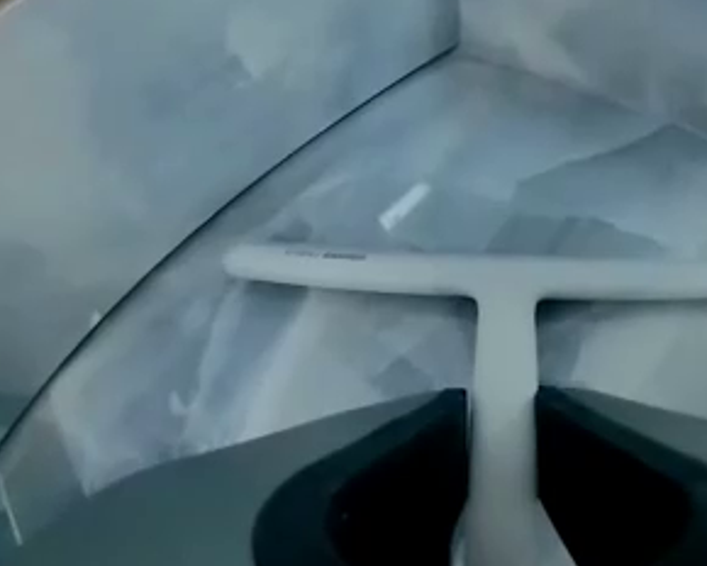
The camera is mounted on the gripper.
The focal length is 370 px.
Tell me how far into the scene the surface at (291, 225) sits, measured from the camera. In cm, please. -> 18.2 centimeters.
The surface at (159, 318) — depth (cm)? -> 17.9 centimeters.
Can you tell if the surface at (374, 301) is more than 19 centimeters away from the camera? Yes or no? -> No.
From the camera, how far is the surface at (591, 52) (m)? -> 0.157 meters.
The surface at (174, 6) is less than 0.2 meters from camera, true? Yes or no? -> Yes.
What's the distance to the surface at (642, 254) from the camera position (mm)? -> 123 millimeters.
